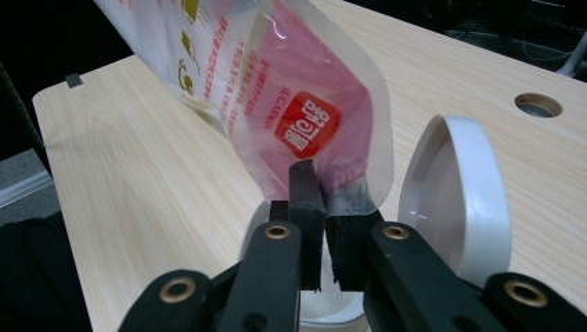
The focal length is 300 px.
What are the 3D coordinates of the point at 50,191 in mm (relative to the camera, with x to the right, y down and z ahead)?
(-948, 98, 1166)

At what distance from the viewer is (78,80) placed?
1.665 feet

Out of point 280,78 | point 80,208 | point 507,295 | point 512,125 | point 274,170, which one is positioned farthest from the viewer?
point 512,125

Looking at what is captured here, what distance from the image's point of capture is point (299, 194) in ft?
0.29

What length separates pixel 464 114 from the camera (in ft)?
1.21

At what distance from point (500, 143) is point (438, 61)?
0.579ft

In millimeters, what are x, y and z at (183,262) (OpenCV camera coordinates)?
(-100, 88, 274)

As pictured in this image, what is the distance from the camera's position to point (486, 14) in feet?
5.44

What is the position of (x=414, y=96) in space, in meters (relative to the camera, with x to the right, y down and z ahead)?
(0.162, -0.094, 0.398)

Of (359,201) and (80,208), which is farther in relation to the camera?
(80,208)

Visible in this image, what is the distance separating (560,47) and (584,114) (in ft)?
5.42

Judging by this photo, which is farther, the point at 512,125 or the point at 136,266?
the point at 512,125

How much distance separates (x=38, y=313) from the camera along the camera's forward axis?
0.33m

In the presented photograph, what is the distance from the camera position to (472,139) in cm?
9.7

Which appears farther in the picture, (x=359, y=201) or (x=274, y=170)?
(x=274, y=170)

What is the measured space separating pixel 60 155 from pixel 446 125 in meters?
0.45

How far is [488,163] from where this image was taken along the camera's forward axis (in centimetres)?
9.0

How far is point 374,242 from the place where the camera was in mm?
72

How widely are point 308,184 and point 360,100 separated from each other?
30 mm

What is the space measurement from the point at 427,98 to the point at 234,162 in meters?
0.26

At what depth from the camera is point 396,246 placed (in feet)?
0.23

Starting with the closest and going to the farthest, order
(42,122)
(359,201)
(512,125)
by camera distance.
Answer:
(359,201) → (512,125) → (42,122)

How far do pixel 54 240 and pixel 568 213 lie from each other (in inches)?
22.50
